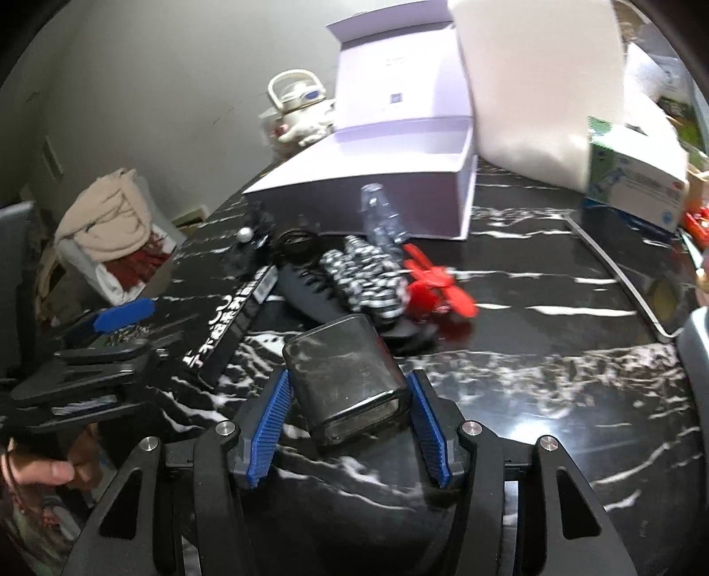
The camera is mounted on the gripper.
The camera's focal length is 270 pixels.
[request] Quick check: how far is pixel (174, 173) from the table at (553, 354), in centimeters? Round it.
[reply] 119 cm
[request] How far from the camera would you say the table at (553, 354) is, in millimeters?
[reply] 114 mm
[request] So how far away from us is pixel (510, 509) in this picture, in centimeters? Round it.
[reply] 7 cm
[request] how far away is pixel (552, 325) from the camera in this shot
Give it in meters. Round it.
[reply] 0.13 m
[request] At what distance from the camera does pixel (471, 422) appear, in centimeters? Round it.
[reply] 7 cm
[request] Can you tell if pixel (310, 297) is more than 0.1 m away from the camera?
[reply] yes
